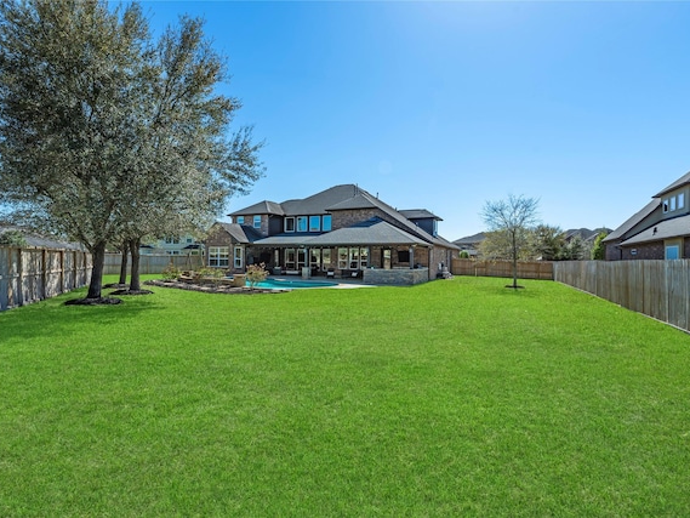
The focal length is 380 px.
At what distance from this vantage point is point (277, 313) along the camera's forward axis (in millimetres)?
11453

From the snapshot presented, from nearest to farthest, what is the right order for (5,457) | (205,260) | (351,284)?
(5,457) → (351,284) → (205,260)

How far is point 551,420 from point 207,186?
16.7m

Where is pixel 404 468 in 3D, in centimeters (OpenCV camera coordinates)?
(52, 182, 328)

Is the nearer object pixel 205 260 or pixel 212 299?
pixel 212 299

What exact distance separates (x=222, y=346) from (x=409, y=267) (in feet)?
65.7

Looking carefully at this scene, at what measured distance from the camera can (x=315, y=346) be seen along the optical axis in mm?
7438

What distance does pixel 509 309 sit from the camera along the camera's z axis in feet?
41.4

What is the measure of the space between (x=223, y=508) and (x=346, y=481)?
0.95 m

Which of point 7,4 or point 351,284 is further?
point 351,284

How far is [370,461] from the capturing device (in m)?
3.38

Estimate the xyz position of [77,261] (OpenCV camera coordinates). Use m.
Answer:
(-13.57, 0.13, 19.42)

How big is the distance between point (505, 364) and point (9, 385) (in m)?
7.30

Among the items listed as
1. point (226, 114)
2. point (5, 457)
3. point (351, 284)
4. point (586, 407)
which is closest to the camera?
point (5, 457)

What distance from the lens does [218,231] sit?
1213 inches

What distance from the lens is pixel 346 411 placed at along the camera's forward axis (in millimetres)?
4387

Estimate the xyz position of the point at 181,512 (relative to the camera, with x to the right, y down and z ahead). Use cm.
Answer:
(-119, 184, 277)

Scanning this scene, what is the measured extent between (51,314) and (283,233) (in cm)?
2282

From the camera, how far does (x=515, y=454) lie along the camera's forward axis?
11.5ft

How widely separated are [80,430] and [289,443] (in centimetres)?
221

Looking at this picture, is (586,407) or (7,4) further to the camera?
(7,4)

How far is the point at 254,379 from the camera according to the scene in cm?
552

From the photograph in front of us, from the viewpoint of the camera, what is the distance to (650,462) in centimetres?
339
